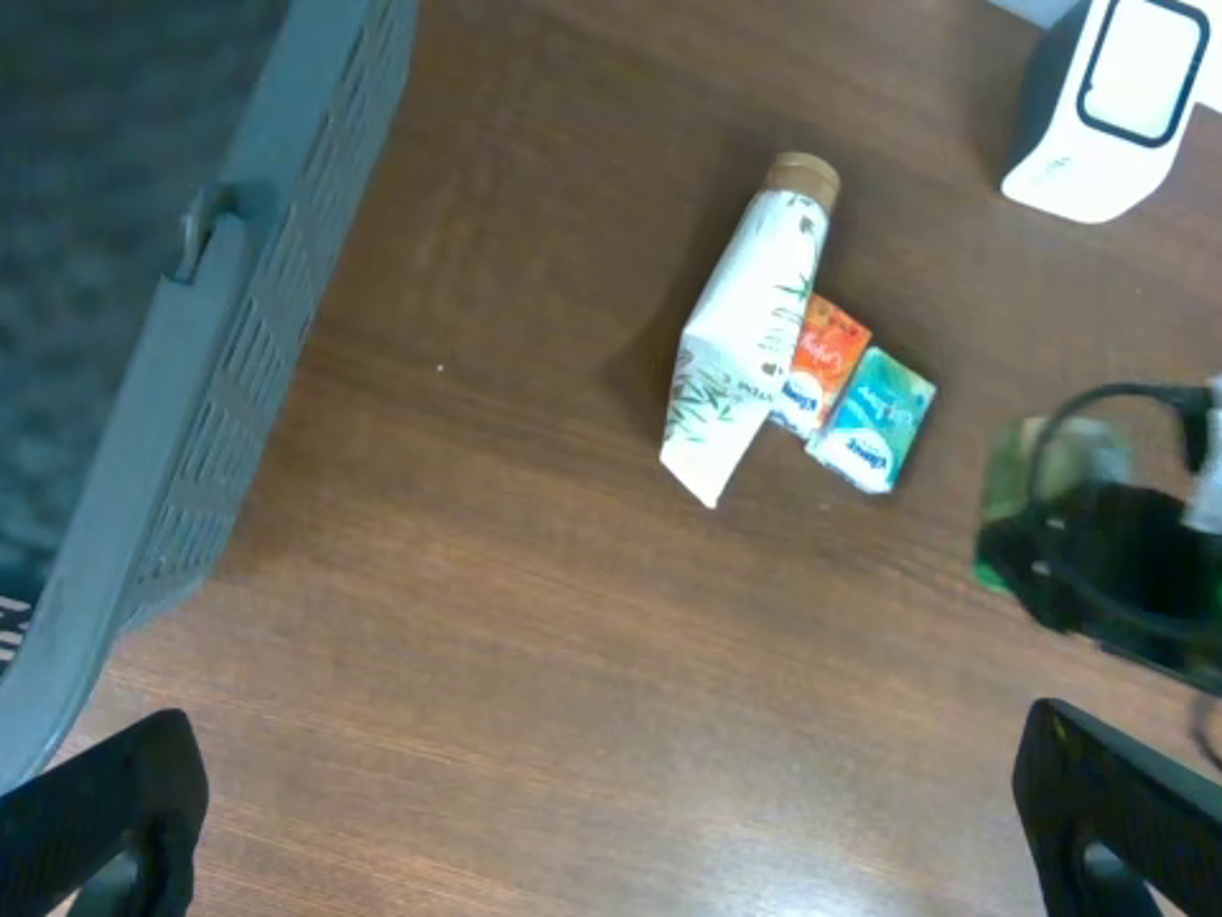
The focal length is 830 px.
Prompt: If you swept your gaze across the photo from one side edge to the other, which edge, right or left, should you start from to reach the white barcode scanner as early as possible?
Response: Right.

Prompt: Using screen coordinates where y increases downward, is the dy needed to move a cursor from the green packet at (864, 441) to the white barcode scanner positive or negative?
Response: Negative.

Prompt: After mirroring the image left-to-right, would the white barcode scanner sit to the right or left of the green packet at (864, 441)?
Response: Left.

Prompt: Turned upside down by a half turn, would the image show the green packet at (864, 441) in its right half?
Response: No.

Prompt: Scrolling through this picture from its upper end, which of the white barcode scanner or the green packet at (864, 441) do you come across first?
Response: The white barcode scanner.

